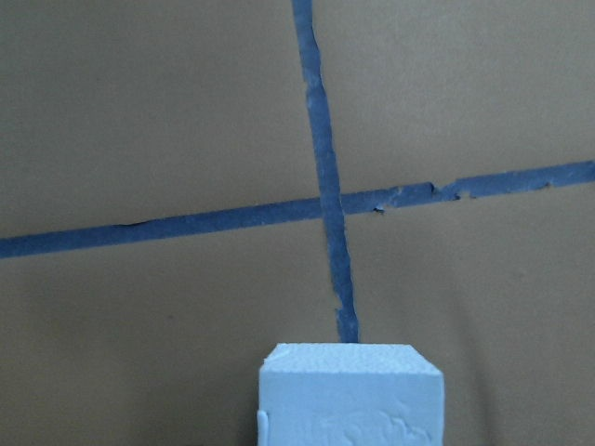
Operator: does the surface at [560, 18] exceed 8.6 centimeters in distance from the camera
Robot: yes
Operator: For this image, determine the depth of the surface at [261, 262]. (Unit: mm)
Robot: In camera coordinates, the surface at [261, 262] has a depth of 200 millimeters.
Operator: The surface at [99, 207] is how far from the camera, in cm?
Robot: From the lens, the surface at [99, 207] is about 21 centimeters away.
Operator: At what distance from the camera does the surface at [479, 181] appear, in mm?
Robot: The estimated depth of the surface at [479, 181] from the camera is 197 millimeters.
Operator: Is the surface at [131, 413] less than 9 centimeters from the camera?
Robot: no
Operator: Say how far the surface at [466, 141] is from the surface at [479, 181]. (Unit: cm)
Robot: The 3D distance between the surface at [466, 141] and the surface at [479, 181] comes to 2 centimeters.
